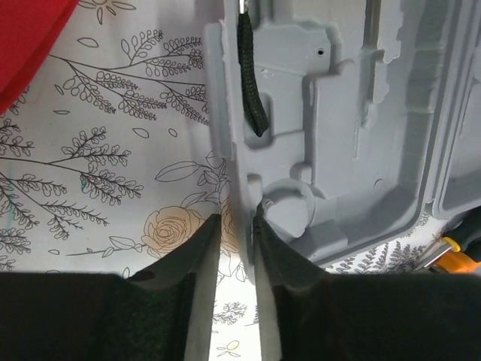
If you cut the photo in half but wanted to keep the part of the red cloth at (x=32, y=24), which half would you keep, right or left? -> left
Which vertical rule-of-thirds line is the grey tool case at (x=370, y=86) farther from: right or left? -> left
